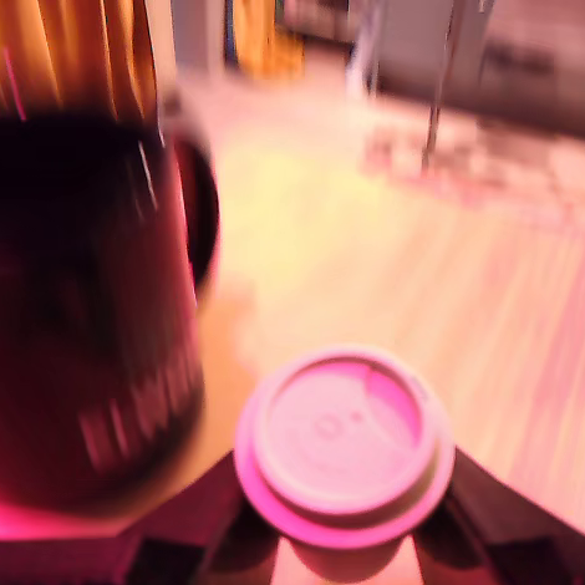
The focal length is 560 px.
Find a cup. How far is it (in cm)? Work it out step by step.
Location: (346, 451)
Edge pixels: (270, 523), (423, 385)
Apparent size = sqrt((423 - 270)^2 + (523 - 385)^2) = 206 px
True size: about 3.2 cm
Depth = focal length * true size / apparent size = 560 * 3.2 / 206 = 8.7 cm
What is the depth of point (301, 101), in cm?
240.5
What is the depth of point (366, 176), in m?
0.338
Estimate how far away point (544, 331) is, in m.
0.240
